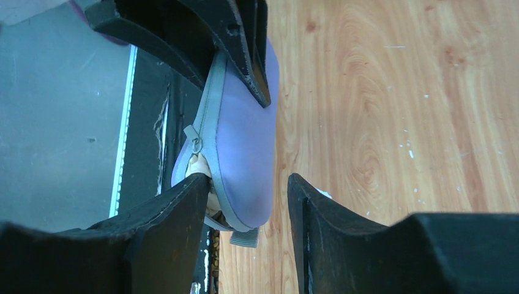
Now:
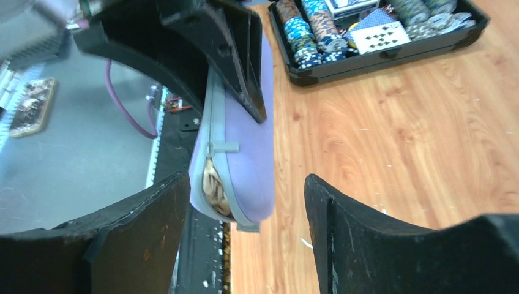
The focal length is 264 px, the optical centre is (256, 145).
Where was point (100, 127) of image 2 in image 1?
[63, 34]
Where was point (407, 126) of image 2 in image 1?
[459, 44]
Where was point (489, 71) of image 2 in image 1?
out of view
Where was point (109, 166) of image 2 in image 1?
[78, 84]
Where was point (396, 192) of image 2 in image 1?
[429, 130]
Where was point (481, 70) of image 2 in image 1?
out of view
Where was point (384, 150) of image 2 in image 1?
[421, 76]
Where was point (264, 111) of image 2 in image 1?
moved
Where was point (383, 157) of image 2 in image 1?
[419, 84]
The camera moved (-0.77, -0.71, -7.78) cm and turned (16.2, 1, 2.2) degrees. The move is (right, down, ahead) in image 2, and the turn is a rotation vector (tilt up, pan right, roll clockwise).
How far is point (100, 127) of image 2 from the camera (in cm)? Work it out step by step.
In image 1: (63, 34)
Lens distortion: small
Without the rotation = (63, 34) rotated by (-16.2, -1, -2.2) degrees = (67, 121)
Parallax in x = 67 - 100 = -33 px
Pixels from centre = 67 - 256 = -189 px
Depth = (focal length * move right - pixels from centre * move ahead) / parallax = (264 * (-0.77) - (-189) * (-7.78)) / (-33) = (-203.28 - 1470.42) / (-33) = -1673.7 / (-33) = 50.7 cm
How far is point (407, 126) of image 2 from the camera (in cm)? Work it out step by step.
In image 1: (459, 44)
Lens distortion: small
Without the rotation = (459, 44) rotated by (-16.2, -1, -2.2) degrees = (436, 117)
Parallax in x = 436 - 407 = 29 px
Pixels from centre = 436 - 256 = 180 px
Depth = (focal length * move right - pixels from centre * move ahead) / parallax = (264 * (-0.77) - 180 * (-7.78)) / 29 = (-203.28 - (-1400.4)) / 29 = 1197.12 / 29 = 41.3 cm
